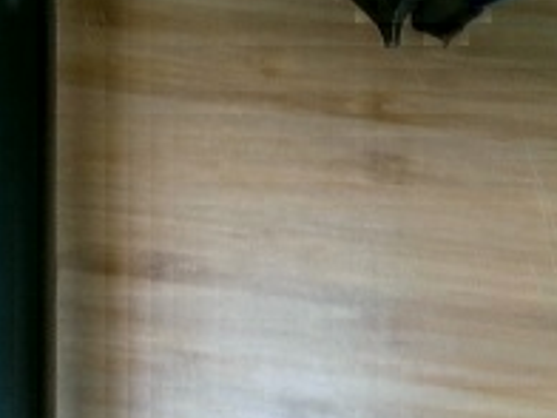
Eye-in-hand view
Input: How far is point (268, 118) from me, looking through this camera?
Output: 208 millimetres
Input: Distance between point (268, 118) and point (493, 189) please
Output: 55 millimetres
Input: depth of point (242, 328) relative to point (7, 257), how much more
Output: 58 millimetres
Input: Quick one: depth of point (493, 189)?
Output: 207 millimetres
